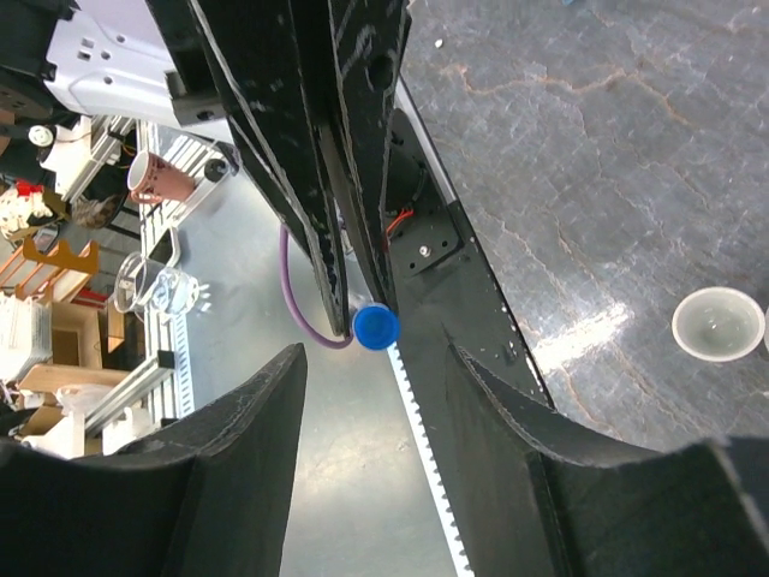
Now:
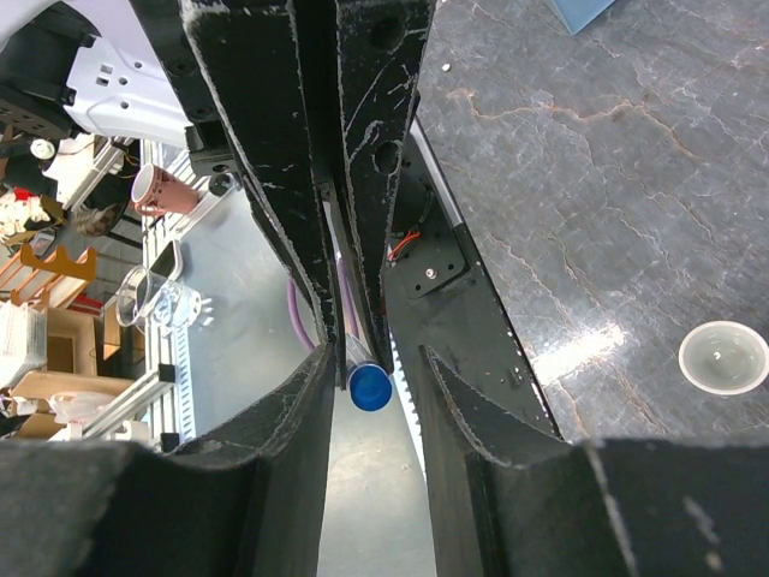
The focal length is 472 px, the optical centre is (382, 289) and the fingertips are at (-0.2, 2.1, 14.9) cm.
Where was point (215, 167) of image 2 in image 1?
[199, 114]
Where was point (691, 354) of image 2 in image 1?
[684, 322]
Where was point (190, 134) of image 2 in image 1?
[172, 80]
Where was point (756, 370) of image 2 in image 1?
[750, 336]
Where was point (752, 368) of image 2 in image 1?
[746, 334]
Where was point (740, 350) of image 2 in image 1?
[734, 316]
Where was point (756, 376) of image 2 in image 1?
[750, 342]
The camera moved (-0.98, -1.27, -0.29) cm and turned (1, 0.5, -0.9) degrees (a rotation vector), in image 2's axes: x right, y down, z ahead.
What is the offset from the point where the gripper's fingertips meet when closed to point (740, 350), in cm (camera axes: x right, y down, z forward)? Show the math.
Match in image 1: (734, 316)
Lens distortion: small
Without the rotation = (734, 316) rotated by (-1, -0.5, 0.9) degrees = (728, 330)
Disparity in y = 330 − 350 = -20 px
Pixels from centre = 330 − 289 = 41 px
Depth = (focal length × move down − pixels from centre × move ahead) / disparity = (472 × (-1.27) − 41 × (-0.29)) / (-20) = (-599.44 − (-11.89)) / (-20) = -587.55 / (-20) = 29.4 cm
Right of the camera ≈ 22.7 cm
Down from the camera ≈ 3.9 cm
From the fingertips = (right, down, depth) − fingertips = (22.7, 3.9, 29.4) − (-0.2, 2.1, 14.9) = (22.9, 1.8, 14.5) cm
If I closed now, would that point be between the fingertips? no
